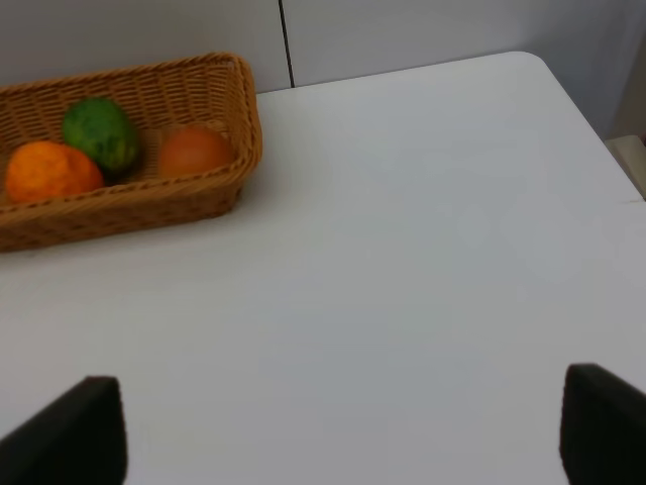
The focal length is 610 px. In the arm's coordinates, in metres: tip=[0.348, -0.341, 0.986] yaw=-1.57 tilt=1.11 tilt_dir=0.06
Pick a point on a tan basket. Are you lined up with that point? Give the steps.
Tan basket: pixel (152, 197)
Going straight down, the gripper lands: below the image
Offset right in the image ≈ -0.160 m
Offset up in the image ≈ 0.289 m
Image right, in the arm's axes = (cos(yaw), sin(yaw)) = (cos(-1.57), sin(-1.57)) = (0.001, -1.000)
Image up, in the arm's axes = (-sin(yaw), cos(yaw)) = (1.000, 0.001)
Move = offset right * image right + offset up * image up = -0.160 * (0.001, -1.000) + 0.289 * (1.000, 0.001) = (0.289, 0.160) m
Goal = tip + move = (0.348, -0.341) + (0.289, 0.160) = (0.637, -0.181) m
Length of the move = sqrt(0.289^2 + 0.160^2) = 0.330 m
Lined up (within 0.02 m)? 0.330 >= 0.02, so no
